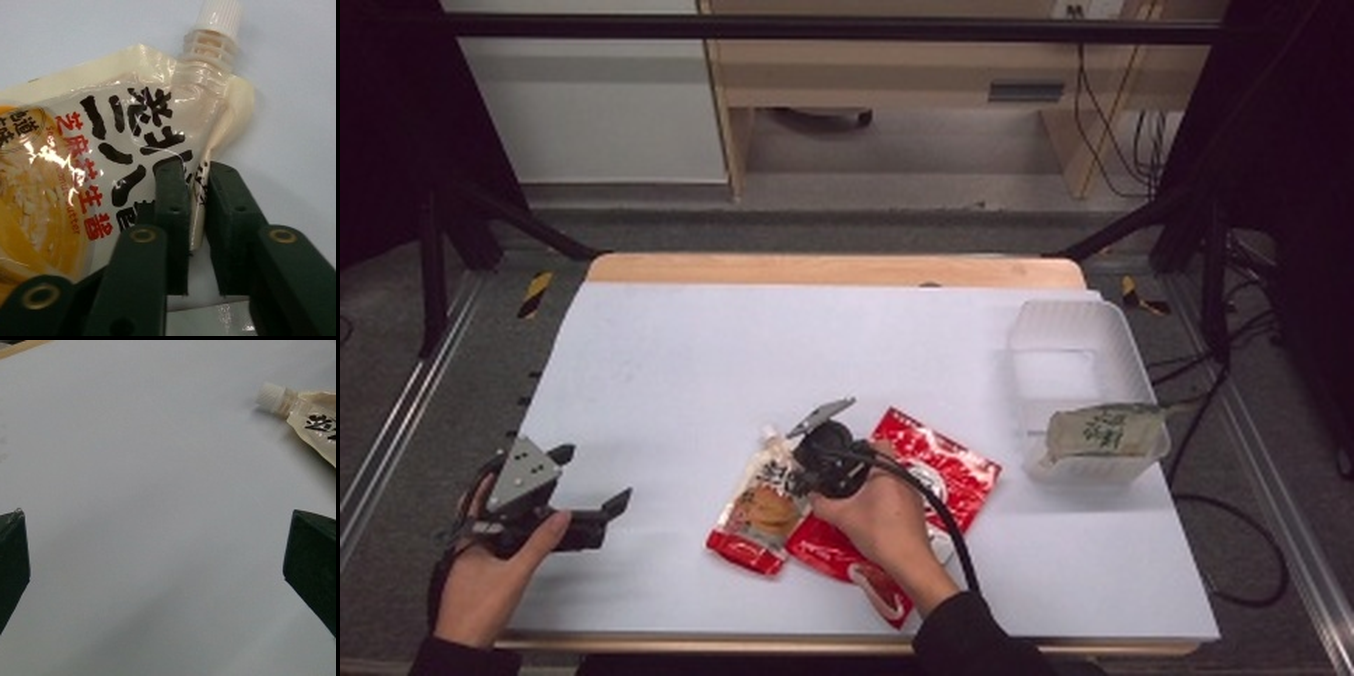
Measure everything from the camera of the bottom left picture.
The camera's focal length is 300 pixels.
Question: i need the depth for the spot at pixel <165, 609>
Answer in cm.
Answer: 15.4 centimeters.

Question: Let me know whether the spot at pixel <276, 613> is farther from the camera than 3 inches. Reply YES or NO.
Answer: YES.

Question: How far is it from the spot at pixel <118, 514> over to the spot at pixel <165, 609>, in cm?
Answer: 6.8 centimeters.

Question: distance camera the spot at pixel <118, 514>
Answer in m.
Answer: 0.193 meters.

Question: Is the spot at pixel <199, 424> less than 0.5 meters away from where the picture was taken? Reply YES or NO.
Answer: YES.

